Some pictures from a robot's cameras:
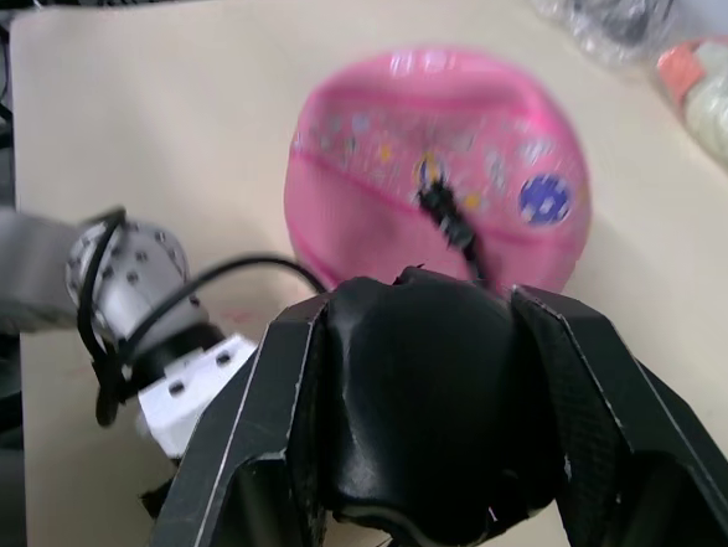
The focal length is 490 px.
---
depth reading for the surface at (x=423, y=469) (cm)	6.6
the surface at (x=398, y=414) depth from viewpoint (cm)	6.9
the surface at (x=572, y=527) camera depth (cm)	6.7
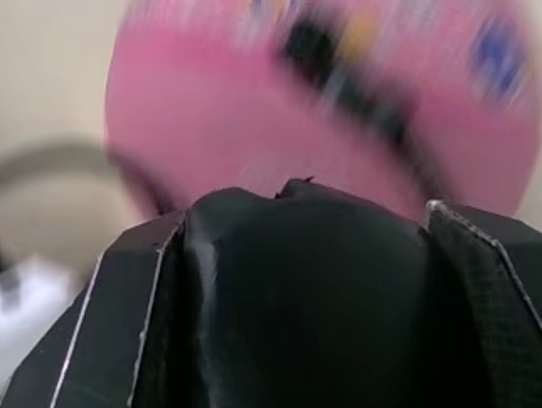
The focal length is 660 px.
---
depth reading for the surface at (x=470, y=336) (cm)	7.9
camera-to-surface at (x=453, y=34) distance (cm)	22.2
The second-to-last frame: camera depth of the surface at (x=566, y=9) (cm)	61.7
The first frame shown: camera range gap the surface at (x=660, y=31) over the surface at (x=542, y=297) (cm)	47.6
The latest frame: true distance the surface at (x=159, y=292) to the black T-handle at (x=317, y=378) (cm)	1.9
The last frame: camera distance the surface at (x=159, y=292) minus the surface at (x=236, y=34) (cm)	-15.4
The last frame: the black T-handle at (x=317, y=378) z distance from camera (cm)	7.0
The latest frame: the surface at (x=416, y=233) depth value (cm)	9.1
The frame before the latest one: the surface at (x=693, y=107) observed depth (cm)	48.0
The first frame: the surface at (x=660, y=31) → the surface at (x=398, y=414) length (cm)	67.5
